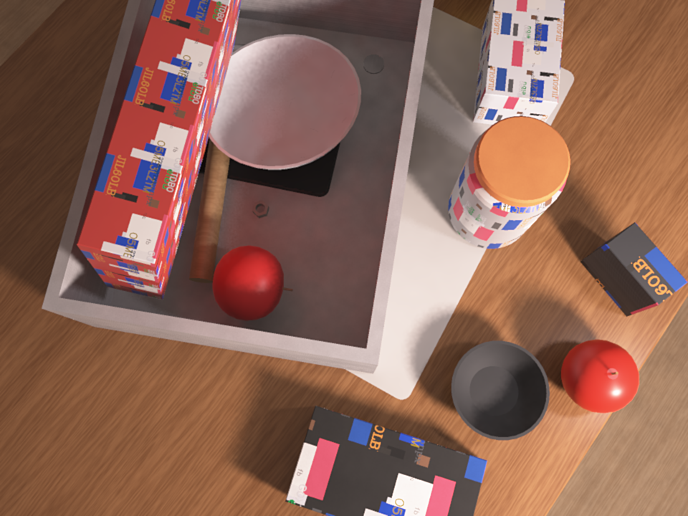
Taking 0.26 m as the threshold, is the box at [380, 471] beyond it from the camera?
yes

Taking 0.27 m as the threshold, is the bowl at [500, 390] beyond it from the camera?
yes

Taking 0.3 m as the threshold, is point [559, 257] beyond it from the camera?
yes

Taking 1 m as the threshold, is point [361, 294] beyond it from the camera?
no

